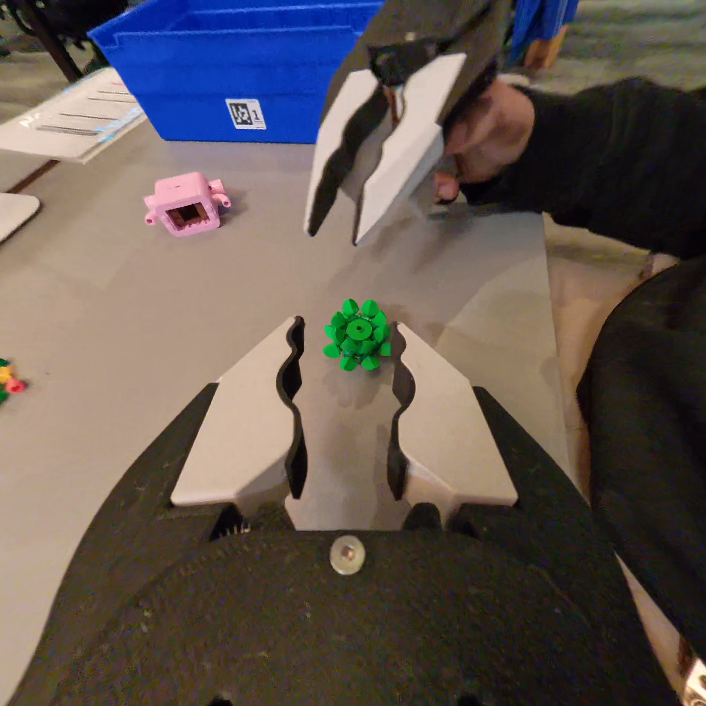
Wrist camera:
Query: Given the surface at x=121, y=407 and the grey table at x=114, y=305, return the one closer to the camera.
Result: surface at x=121, y=407
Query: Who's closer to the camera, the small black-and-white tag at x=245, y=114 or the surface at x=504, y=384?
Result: surface at x=504, y=384
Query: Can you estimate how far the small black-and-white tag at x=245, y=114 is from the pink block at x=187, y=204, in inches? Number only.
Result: 6.6
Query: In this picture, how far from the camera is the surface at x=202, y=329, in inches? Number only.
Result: 9.2
